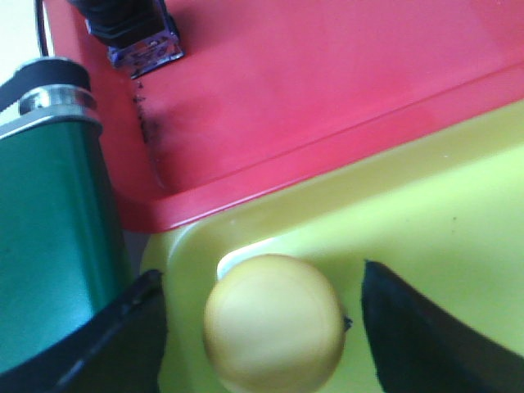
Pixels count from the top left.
Is 200 mm forward too short, in the sense that the gripper's fingertips would stop short of the red tray at [327, 91]? Answer: No.
Identify which of the yellow tray at [426, 246] and the yellow button at [275, 322] is closer to the gripper's fingertips. Answer: The yellow button.
what side of the red tray at [327, 91] is the gripper on, horizontally speaking, in this image? Answer: Left.
In the image, should the yellow tray at [426, 246] move up or down to reach the red tray at [327, 91]? Answer: Up.
